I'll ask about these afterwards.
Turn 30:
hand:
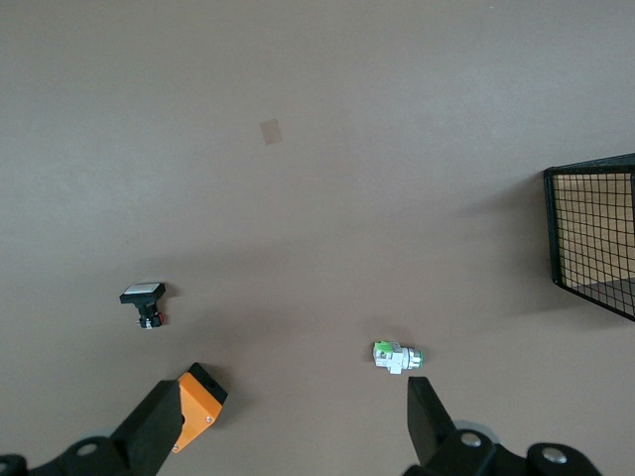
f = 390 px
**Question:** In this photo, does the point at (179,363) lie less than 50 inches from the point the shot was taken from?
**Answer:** Yes

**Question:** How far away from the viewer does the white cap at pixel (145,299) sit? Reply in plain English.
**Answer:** I'd estimate 20.1 inches.

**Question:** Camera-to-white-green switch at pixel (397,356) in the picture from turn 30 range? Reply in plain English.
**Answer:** Roughly 19.9 inches.

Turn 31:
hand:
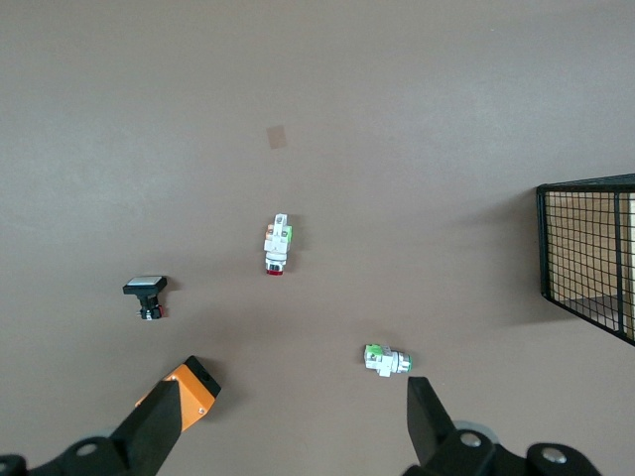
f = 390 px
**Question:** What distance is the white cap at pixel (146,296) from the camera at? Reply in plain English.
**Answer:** Maybe 21.0 inches.

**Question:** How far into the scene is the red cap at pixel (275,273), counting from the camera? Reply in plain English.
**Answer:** Close to 20.5 inches.

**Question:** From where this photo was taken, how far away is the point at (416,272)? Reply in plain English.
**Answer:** Somewhere near 21.2 inches.

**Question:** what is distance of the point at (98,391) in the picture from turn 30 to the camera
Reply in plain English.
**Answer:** Roughly 22.6 inches.

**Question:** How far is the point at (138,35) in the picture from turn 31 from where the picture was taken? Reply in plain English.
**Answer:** The point at (138,35) in the picture from turn 31 sits about 20.2 inches away.

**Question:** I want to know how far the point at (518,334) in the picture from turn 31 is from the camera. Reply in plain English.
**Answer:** I'd say 21.4 inches.

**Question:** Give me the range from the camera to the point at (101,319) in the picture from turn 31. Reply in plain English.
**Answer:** That's 22.7 inches.

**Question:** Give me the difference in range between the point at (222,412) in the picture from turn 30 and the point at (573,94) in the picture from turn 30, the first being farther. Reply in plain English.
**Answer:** 3.7 inches behind.

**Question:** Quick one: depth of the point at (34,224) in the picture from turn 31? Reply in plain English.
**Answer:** It's about 22.1 inches away.

